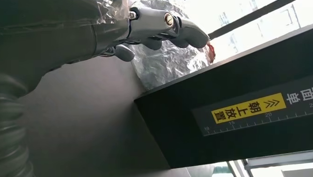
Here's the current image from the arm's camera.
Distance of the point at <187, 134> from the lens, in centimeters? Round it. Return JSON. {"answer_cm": 32}
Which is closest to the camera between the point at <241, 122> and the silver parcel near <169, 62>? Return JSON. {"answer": "point at <241, 122>"}
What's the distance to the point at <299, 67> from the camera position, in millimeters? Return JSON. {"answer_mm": 223}
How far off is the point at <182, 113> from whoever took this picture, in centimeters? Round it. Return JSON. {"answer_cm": 31}
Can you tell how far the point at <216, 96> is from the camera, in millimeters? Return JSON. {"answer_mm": 277}
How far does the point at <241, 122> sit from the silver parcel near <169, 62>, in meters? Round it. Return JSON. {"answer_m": 0.19}
